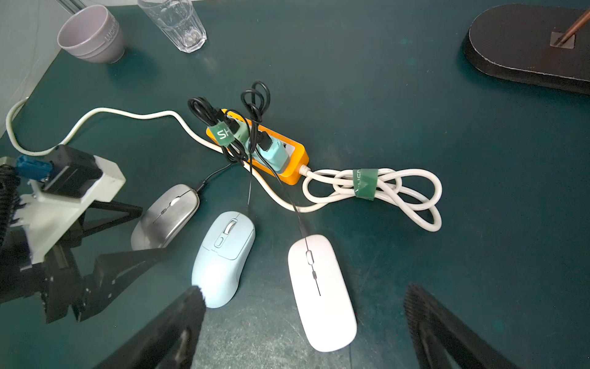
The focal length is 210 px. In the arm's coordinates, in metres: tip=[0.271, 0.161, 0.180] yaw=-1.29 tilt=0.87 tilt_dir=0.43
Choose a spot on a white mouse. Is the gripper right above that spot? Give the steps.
White mouse: at (322, 299)
Going straight down, the gripper lands at: (326, 283)
Gap right in the picture ≈ -0.004 m
Gap up in the picture ≈ -0.014 m
Picture right, in the arm's axes = (cos(yaw), sin(yaw)) = (cos(-1.29), sin(-1.29)) = (0.277, -0.961)
Picture up, in the arm's axes = (-sin(yaw), cos(yaw)) = (0.961, 0.277)
Move = gap right · picture right + gap up · picture up = -0.004 · (0.277, -0.961) + (-0.014) · (0.961, 0.277) = (-0.015, 0.000) m
New position = tip + move = (0.271, 0.161) + (-0.015, 0.000) = (0.256, 0.161) m
Length of the move = √((-0.015)² + 0.000²) = 0.015 m
Lined up (within 0.02 m)? 0.015 < 0.02, so yes
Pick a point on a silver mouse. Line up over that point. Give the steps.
Silver mouse: at (163, 220)
Going straight down, the gripper lands at: (326, 283)
Gap right in the picture ≈ -0.233 m
Gap up in the picture ≈ 0.075 m
Picture right, in the arm's axes = (cos(yaw), sin(yaw)) = (cos(-1.29), sin(-1.29)) = (0.277, -0.961)
Picture up, in the arm's axes = (-sin(yaw), cos(yaw)) = (0.961, 0.277)
Move = gap right · picture right + gap up · picture up = -0.233 · (0.277, -0.961) + 0.075 · (0.961, 0.277) = (0.008, 0.245) m
New position = tip + move = (0.271, 0.161) + (0.008, 0.245) = (0.279, 0.406) m
Length of the move = √(0.008² + 0.245²) = 0.245 m
Lined up before moving (within 0.02 m)? 0.245 ≥ 0.02, so no
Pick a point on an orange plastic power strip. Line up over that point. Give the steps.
Orange plastic power strip: at (289, 176)
Going straight down, the gripper lands at: (326, 283)
Gap right in the picture ≈ -0.042 m
Gap up in the picture ≈ 0.122 m
Picture right, in the arm's axes = (cos(yaw), sin(yaw)) = (cos(-1.29), sin(-1.29)) = (0.277, -0.961)
Picture up, in the arm's axes = (-sin(yaw), cos(yaw)) = (0.961, 0.277)
Move = gap right · picture right + gap up · picture up = -0.042 · (0.277, -0.961) + 0.122 · (0.961, 0.277) = (0.106, 0.074) m
New position = tip + move = (0.271, 0.161) + (0.106, 0.074) = (0.377, 0.235) m
Length of the move = √(0.106² + 0.074²) = 0.129 m
Lined up before moving (within 0.02 m)? 0.129 ≥ 0.02, so no
